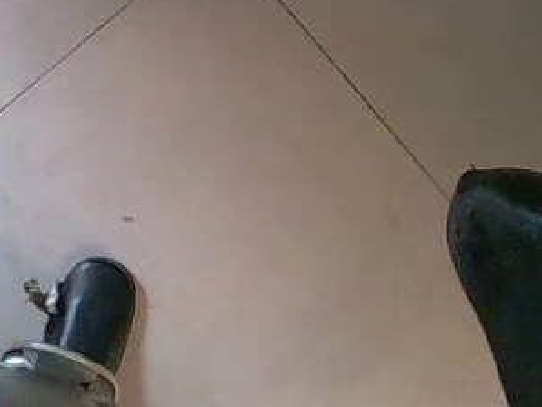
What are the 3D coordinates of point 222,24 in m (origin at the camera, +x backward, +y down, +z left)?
(-0.642, -0.159, 0.042)

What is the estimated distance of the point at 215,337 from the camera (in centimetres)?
66.5

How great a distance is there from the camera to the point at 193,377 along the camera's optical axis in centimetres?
66.5

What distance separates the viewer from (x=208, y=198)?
2.144 feet

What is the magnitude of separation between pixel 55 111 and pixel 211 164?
0.15 m

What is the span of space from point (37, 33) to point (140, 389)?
329 mm

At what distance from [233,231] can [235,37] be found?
0.566 feet

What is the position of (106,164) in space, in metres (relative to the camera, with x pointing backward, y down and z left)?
(-0.638, -0.034, 0.145)

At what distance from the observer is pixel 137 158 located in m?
0.64

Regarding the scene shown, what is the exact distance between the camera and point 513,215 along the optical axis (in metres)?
0.09

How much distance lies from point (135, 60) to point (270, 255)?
20.9 cm

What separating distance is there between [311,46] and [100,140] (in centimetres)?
20.6

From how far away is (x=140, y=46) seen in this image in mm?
633

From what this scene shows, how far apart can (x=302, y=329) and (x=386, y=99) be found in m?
0.22

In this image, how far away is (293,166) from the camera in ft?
2.17

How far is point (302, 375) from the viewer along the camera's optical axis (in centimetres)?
67.9

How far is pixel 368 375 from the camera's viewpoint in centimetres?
68.7

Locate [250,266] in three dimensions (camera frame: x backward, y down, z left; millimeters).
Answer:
(-663, 55, 20)
